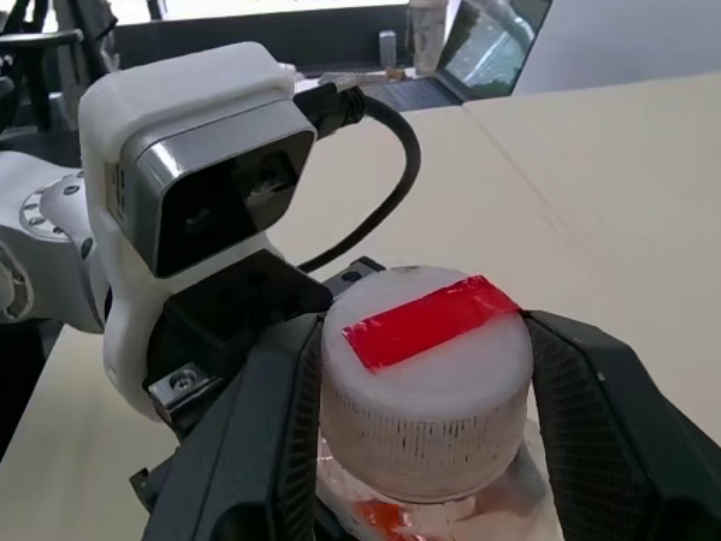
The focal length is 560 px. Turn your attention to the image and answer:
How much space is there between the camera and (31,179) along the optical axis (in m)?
0.239

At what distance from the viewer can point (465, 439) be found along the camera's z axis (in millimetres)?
91

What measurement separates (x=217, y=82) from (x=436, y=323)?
0.237ft

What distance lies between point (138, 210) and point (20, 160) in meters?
0.166

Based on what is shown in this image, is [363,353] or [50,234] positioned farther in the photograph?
[50,234]

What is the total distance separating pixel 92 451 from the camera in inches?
11.83

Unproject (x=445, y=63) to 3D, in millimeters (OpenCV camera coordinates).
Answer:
(178, -430, 1155)

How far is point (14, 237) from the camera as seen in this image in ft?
0.723

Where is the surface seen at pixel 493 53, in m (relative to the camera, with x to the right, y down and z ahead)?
(0.242, -0.393, 1.003)

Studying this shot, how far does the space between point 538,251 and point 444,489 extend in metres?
0.357

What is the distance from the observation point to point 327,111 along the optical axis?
15.7 cm

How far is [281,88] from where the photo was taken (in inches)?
5.15

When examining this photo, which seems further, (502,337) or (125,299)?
(125,299)

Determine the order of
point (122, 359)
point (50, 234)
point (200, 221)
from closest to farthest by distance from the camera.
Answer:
point (200, 221), point (122, 359), point (50, 234)

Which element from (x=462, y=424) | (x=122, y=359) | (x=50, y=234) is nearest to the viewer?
(x=462, y=424)

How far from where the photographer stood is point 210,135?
11.9cm

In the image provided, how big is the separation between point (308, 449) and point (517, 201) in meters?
0.452

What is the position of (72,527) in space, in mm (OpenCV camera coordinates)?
(-136, 122, 264)

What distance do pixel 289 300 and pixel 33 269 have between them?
5.24 inches

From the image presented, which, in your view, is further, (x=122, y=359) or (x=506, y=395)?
(x=122, y=359)

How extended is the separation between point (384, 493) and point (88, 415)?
0.910 ft

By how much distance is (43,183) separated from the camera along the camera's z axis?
23.9cm

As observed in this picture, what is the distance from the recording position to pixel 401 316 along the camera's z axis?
3.92 inches
